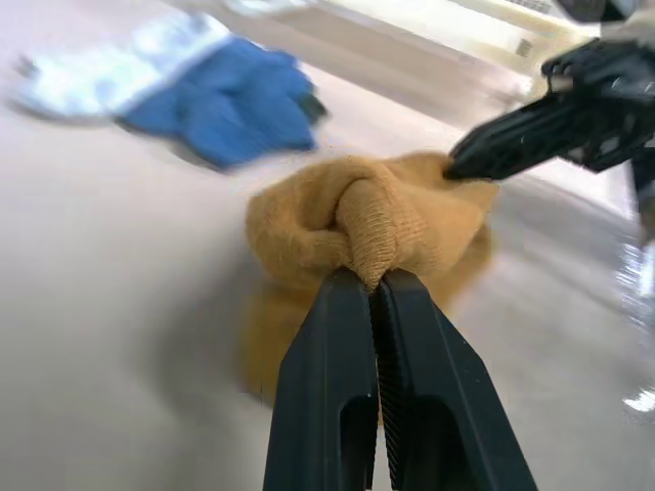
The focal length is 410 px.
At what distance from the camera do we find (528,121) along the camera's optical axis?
19.9 centimetres

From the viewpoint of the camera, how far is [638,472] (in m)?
0.150

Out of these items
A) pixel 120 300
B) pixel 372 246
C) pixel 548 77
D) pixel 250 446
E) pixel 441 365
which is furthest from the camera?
pixel 548 77

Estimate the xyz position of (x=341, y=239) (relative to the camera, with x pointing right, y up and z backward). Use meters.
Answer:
(0.003, 0.002, -0.097)

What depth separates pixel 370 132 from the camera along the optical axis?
1.029 feet

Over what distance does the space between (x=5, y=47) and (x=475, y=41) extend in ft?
1.225

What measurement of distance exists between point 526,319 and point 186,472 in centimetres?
16.4

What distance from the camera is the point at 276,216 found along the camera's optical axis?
11.2cm

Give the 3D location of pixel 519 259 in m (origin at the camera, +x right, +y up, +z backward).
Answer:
(0.109, -0.007, -0.232)

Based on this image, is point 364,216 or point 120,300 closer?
point 364,216

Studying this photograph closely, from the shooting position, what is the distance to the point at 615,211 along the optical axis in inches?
11.88

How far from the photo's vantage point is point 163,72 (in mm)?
290

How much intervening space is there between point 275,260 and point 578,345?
16.3cm

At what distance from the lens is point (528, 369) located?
175 millimetres

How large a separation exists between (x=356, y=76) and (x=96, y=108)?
0.804 ft

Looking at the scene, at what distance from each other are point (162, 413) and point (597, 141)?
0.224 meters

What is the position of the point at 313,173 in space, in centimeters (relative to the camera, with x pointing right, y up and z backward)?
(-0.5, 2.1, -11.4)

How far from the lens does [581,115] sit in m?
0.189

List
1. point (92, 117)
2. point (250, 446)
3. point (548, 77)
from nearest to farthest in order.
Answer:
point (250, 446) < point (548, 77) < point (92, 117)

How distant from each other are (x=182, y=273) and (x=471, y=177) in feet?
0.507

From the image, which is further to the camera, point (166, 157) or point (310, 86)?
point (310, 86)

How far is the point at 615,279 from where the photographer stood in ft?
0.779

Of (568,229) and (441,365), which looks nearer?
(441,365)
